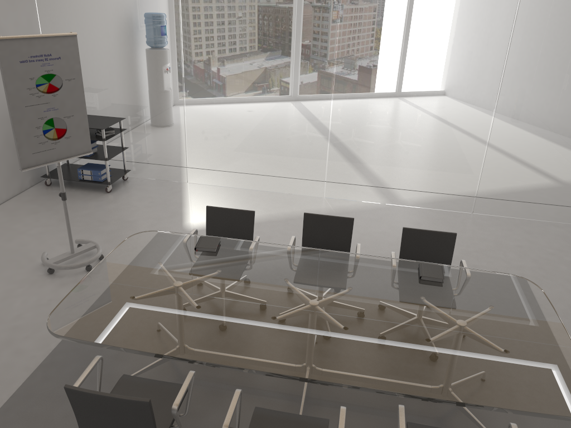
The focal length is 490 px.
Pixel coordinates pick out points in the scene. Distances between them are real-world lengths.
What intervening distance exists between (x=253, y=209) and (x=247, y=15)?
7.46 ft

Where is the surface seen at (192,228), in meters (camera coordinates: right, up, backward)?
(-1.05, -0.17, -5.55)

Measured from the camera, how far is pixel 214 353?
8.71 feet

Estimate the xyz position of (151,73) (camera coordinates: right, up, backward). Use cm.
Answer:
(-168, 177, -623)

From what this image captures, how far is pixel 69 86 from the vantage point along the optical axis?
13.9 ft

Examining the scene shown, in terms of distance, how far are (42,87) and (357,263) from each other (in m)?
2.92

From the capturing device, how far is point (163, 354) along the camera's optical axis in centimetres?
264

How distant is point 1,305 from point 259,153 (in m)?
3.42

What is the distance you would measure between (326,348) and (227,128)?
4173 millimetres

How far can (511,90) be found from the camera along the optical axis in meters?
5.57

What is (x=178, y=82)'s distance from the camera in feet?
20.4

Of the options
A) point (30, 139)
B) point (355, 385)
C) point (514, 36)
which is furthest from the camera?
point (514, 36)

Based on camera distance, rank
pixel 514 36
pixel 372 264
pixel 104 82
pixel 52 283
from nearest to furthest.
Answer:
1. pixel 372 264
2. pixel 52 283
3. pixel 514 36
4. pixel 104 82

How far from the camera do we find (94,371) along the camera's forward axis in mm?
3487

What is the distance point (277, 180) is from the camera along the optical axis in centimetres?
653

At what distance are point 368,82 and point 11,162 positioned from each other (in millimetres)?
4416

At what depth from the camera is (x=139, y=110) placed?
6.46 meters

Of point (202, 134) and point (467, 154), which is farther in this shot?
point (202, 134)

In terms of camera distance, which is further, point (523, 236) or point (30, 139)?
point (523, 236)

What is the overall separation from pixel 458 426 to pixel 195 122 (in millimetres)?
4693

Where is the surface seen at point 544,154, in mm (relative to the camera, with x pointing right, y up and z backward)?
(3035, 696, -5794)

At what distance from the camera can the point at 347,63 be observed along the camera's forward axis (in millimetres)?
5763

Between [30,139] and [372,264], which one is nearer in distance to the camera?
[372,264]
